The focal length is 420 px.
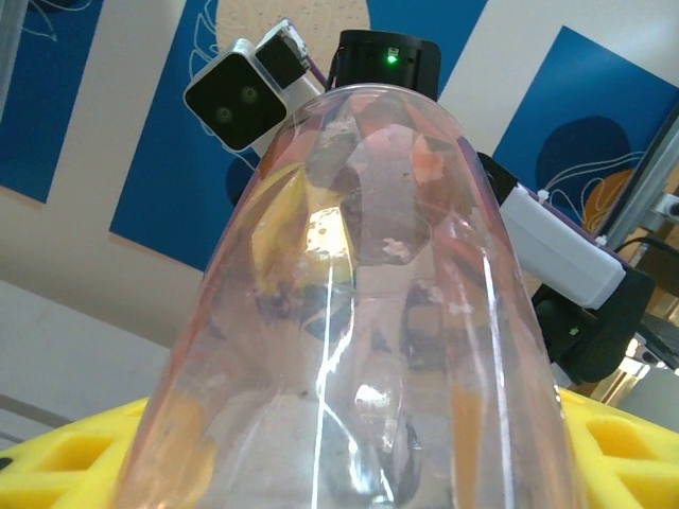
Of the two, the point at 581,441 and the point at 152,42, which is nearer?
the point at 581,441

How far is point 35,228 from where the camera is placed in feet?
2.33

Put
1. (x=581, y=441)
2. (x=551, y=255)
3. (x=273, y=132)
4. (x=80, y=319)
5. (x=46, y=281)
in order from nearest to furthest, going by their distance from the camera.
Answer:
(x=581, y=441) < (x=273, y=132) < (x=551, y=255) < (x=80, y=319) < (x=46, y=281)

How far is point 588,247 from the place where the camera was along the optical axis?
0.39 m

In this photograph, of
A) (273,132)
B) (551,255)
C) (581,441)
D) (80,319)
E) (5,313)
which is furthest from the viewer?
(80,319)

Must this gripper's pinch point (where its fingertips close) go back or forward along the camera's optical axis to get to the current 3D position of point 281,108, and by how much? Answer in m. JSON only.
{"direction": "forward", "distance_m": 0.123}

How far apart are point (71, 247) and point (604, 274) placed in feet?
2.60

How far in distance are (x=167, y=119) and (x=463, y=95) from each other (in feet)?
1.57

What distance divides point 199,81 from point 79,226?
0.64 meters

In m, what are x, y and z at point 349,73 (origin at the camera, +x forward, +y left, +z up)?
(0.275, -0.006, 0.119)

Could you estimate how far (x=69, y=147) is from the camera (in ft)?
2.23

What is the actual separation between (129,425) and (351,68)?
10.06 inches

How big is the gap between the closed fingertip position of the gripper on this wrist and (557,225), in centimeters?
34.0

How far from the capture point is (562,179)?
0.70 meters

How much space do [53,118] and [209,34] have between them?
0.946 ft

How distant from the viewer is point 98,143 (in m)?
0.68

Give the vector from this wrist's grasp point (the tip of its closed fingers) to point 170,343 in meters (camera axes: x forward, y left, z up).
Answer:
(0.677, 0.317, -0.131)

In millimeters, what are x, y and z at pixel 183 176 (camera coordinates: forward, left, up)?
(695, 263, 129)

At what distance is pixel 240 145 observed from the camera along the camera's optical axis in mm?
225

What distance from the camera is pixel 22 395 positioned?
0.50 meters

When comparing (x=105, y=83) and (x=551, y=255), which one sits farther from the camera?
(x=105, y=83)

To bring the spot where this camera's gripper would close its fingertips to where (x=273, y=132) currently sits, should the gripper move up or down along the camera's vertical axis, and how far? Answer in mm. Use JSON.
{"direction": "up", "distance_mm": 101}

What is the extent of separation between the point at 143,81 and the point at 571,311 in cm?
68.0

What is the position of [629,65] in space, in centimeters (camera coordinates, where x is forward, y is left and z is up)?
(65.3, -45.8, 29.9)

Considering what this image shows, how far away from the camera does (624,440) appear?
0.215 feet

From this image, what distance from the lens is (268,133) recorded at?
0.23 m

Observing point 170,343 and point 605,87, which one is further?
point 170,343
